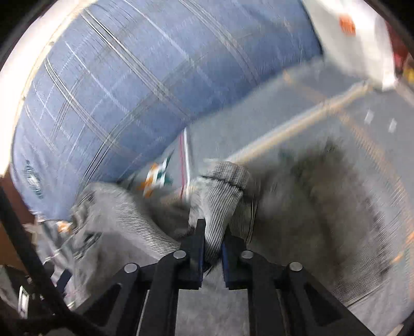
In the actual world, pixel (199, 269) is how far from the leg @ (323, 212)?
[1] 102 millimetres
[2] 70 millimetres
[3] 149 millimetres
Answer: [1] 102 millimetres
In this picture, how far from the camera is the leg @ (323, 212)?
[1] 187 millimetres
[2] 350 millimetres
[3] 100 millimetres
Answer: [3] 100 millimetres
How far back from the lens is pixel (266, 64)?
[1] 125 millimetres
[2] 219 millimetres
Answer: [2] 219 millimetres
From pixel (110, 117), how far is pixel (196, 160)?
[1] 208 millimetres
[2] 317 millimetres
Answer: [1] 208 millimetres
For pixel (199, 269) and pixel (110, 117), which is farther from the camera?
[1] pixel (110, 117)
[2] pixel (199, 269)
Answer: [1] pixel (110, 117)
